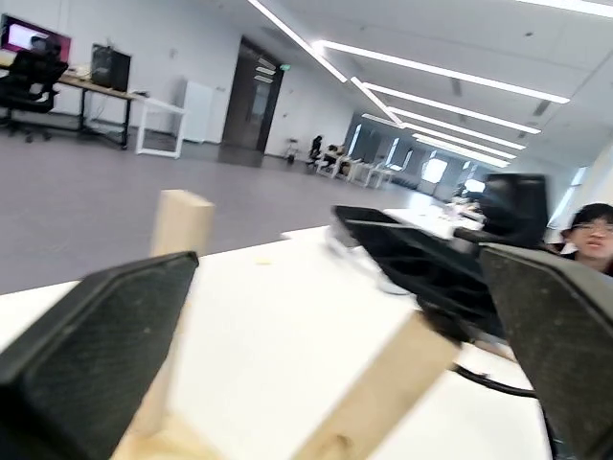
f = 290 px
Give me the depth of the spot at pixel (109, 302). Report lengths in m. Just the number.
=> 0.06
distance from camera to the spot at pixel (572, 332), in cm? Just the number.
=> 6
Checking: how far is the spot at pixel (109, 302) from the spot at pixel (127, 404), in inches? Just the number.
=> 1
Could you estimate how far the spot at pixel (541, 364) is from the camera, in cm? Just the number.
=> 7
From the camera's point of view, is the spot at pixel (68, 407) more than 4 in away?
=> Nope.
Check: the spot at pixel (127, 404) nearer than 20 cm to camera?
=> Yep.
